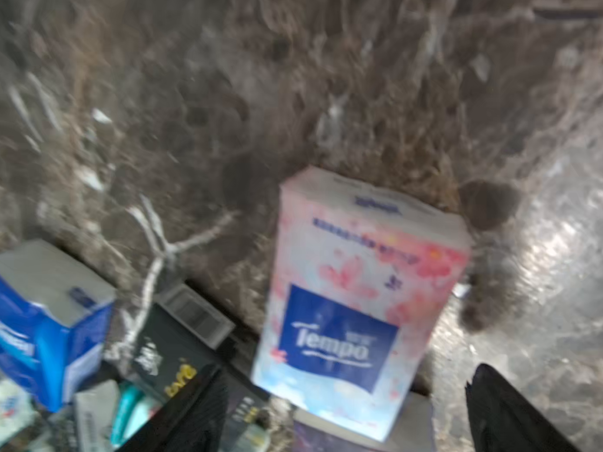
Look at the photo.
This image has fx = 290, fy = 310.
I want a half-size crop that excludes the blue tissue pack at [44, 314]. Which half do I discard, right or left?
left
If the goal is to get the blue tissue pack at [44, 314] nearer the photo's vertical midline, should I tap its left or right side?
left
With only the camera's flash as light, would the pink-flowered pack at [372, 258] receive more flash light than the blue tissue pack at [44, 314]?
yes
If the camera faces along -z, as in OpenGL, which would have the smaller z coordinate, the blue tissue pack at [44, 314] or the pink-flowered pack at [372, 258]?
the blue tissue pack
